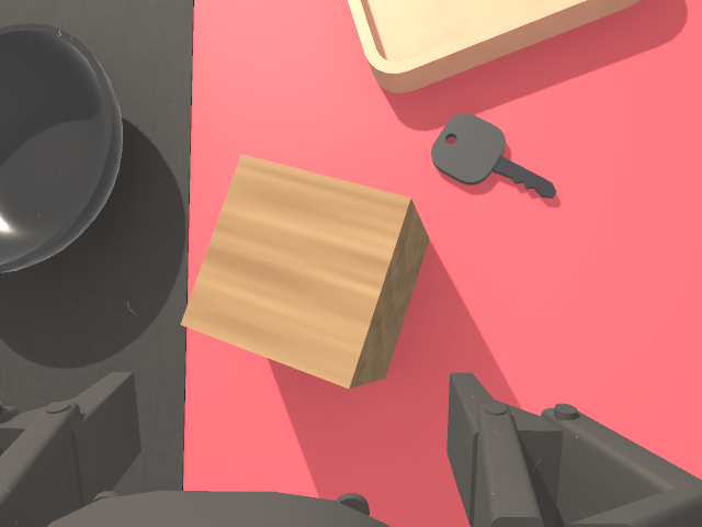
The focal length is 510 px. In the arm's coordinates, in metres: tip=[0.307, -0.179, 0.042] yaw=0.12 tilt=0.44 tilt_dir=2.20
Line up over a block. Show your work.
Block: at (309, 271)
Going straight down, the gripper lands at: (335, 398)
Offset right in the image ≈ 0.007 m (measured in the arm's xy plane; from this camera angle, the point appears left of the landing spot)
Offset up in the image ≈ 0.037 m
Image right, in the arm's axes = (cos(yaw), sin(yaw)) = (cos(0.12), sin(0.12)) = (0.993, 0.120)
Image up, in the arm's axes = (-sin(yaw), cos(yaw)) = (-0.120, 0.993)
Move = offset right * image right + offset up * image up = 0.007 * (0.993, 0.120) + 0.037 * (-0.120, 0.993) = (0.003, 0.038) m
Goal = tip + move = (0.307, -0.179) + (0.003, 0.038) = (0.310, -0.141) m
Length of the move = sqrt(0.003^2 + 0.038^2) = 0.038 m
Lined up before the move (within 0.02 m)? 0.038 >= 0.02, so no
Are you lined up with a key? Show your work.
Key: at (480, 155)
Going straight down, the gripper lands at: (335, 398)
Offset right in the image ≈ 0.053 m
Offset up in the image ≈ 0.084 m
Image right, in the arm's axes = (cos(yaw), sin(yaw)) = (cos(0.12), sin(0.12)) = (0.993, 0.120)
Image up, in the arm's axes = (-sin(yaw), cos(yaw)) = (-0.120, 0.993)
Move = offset right * image right + offset up * image up = 0.053 * (0.993, 0.120) + 0.084 * (-0.120, 0.993) = (0.043, 0.090) m
Goal = tip + move = (0.307, -0.179) + (0.043, 0.090) = (0.350, -0.089) m
Length of the move = sqrt(0.043^2 + 0.090^2) = 0.100 m
Lined up (within 0.02 m)? 0.100 >= 0.02, so no
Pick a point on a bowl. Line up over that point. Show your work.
Bowl: at (52, 142)
Going straight down, the gripper lands at: (335, 398)
Offset right in the image ≈ -0.128 m
Offset up in the image ≈ 0.107 m
Image right, in the arm's axes = (cos(yaw), sin(yaw)) = (cos(0.12), sin(0.12)) = (0.993, 0.120)
Image up, in the arm's axes = (-sin(yaw), cos(yaw)) = (-0.120, 0.993)
Move = offset right * image right + offset up * image up = -0.128 * (0.993, 0.120) + 0.107 * (-0.120, 0.993) = (-0.140, 0.091) m
Goal = tip + move = (0.307, -0.179) + (-0.140, 0.091) = (0.167, -0.088) m
Length of the move = sqrt((-0.140)^2 + 0.091^2) = 0.167 m
Lined up before the move (within 0.02 m)? 0.167 >= 0.02, so no
